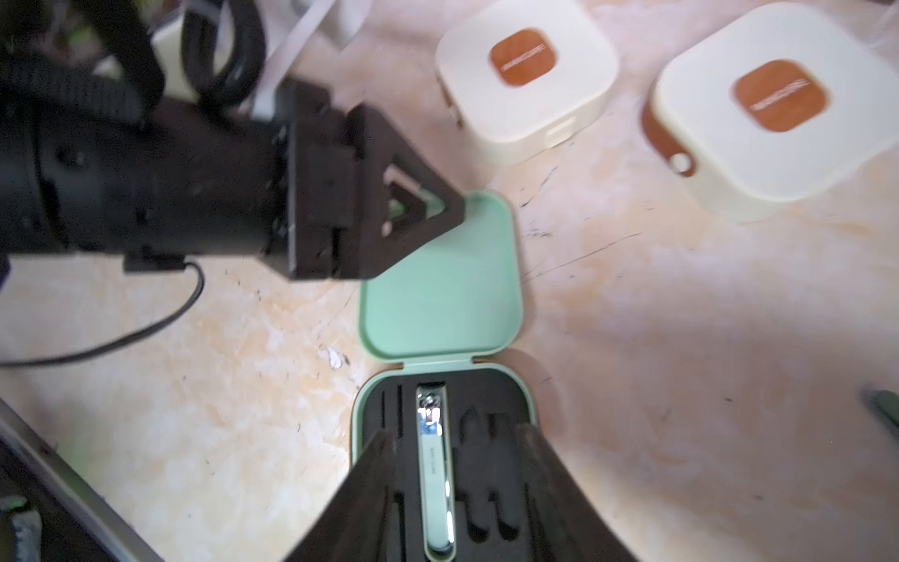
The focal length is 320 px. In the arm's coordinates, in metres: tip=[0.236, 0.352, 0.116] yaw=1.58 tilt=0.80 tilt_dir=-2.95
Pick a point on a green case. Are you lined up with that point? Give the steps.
Green case: at (361, 413)
Where the gripper would land if lowered vertically: (481, 424)
Offset right in the image ~ -0.075 m
Offset up in the image ~ 0.005 m
Image right, in the arm's axes = (cos(yaw), sin(yaw)) = (cos(1.58), sin(1.58)) = (-0.009, 1.000)
Image up, in the arm's axes = (-sin(yaw), cos(yaw)) = (-1.000, -0.009)
Move = offset right * image right + offset up * image up = -0.075 * (-0.009, 1.000) + 0.005 * (-1.000, -0.009) = (-0.004, -0.075) m
New position = tip + move = (0.236, 0.352) + (-0.004, -0.075) = (0.232, 0.277) m
Length of the move = sqrt((-0.004)**2 + (-0.075)**2) = 0.075 m
Lined up (within 0.02 m)? 0.075 >= 0.02, so no
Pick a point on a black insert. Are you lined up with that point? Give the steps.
Black insert: at (486, 389)
Where the gripper would land if lowered vertically: (481, 424)
Offset right in the image ~ 0.003 m
Offset up in the image ~ 0.018 m
Image right, in the arm's axes = (cos(yaw), sin(yaw)) = (cos(1.58), sin(1.58)) = (-0.009, 1.000)
Image up, in the arm's axes = (-sin(yaw), cos(yaw)) = (-1.000, -0.009)
Move = offset right * image right + offset up * image up = 0.003 * (-0.009, 1.000) + 0.018 * (-1.000, -0.009) = (-0.018, 0.003) m
New position = tip + move = (0.236, 0.352) + (-0.018, 0.003) = (0.218, 0.355) m
Length of the move = sqrt((-0.018)**2 + 0.003**2) = 0.018 m
Lined up (within 0.02 m)? 0.018 < 0.02, so yes
